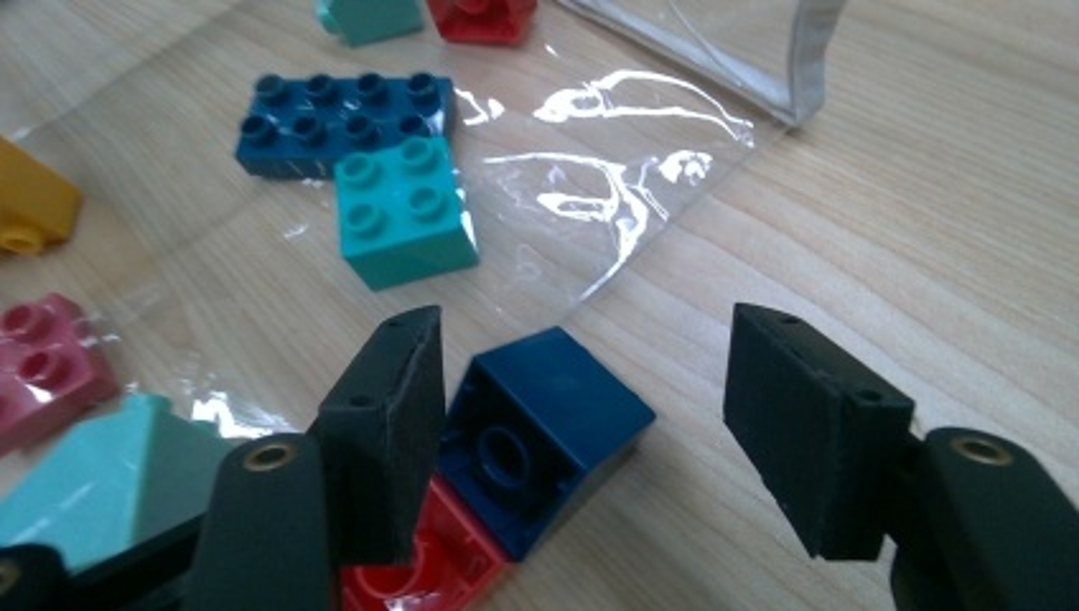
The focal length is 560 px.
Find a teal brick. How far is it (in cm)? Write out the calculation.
Pixel: (403, 220)
Edges: (384, 150), (416, 279)
Span in pixels = √((416 - 384)² + (279 - 150)²) = 133 px
Actual span ≈ 3.5 cm
Distance = focal length × actual span / span in pixels = 560 × 3.5 / 133 = 14.7 cm
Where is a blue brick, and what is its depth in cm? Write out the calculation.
Pixel: (324, 118)
Edges: (240, 126), (446, 126)
Span in pixels = 446 - 240 = 206 px
Actual span ≈ 6.2 cm
Distance = focal length × actual span / span in pixels = 560 × 6.2 / 206 = 16.9 cm
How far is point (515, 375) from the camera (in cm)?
11.0
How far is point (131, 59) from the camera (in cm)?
21.3
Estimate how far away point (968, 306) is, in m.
0.134
